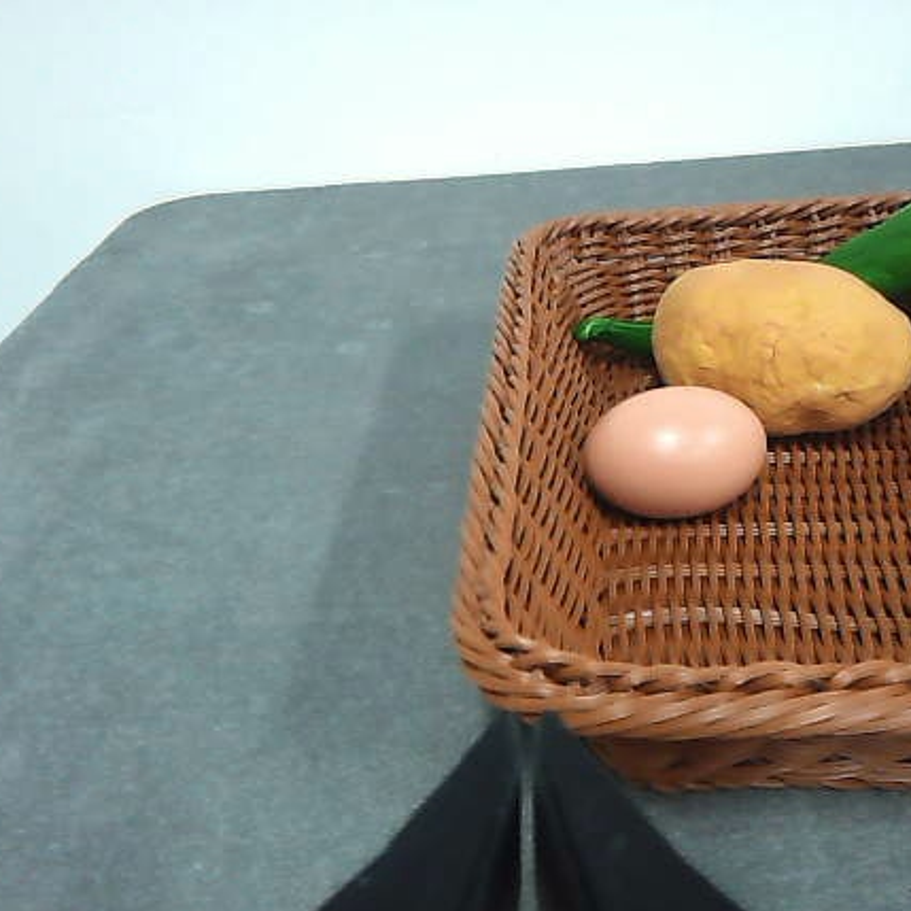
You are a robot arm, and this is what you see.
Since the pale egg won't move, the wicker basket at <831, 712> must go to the left in the image to meet it.
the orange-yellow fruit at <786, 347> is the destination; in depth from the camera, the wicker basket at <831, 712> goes farther
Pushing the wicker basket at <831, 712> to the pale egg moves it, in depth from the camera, farther
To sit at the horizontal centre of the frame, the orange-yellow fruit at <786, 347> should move left.
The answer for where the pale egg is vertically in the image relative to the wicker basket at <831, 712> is up.
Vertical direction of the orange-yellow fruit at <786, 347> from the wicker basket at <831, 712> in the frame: up
